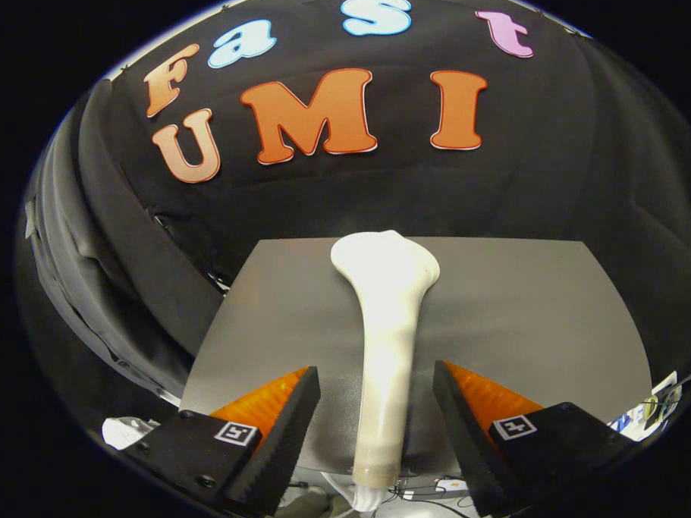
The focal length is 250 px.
(1) Depth of the small square black-and-white marker located at (237,434) from the viewer?
Solution: 6.1 centimetres
(2) Depth of pixel (483,313) from the viewer?
Solution: 22.2 centimetres
(3) Depth of pixel (444,136) from the viewer?
Solution: 66.8 centimetres
